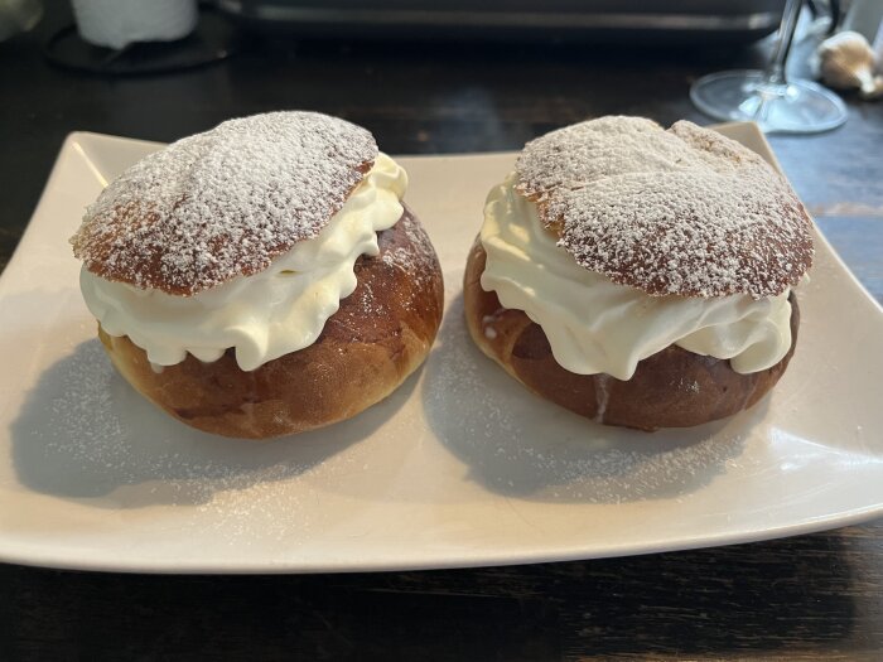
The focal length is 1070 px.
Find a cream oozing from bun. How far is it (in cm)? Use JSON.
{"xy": [647, 246], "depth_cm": 28.0}
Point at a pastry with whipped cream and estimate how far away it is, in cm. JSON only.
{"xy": [263, 276], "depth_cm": 28.6}
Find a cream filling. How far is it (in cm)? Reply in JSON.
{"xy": [259, 295], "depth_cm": 28.6}
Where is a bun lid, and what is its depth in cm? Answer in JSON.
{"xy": [222, 202], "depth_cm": 28.1}
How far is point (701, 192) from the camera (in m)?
0.292
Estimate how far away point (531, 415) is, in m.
0.316
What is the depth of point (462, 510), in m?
0.287
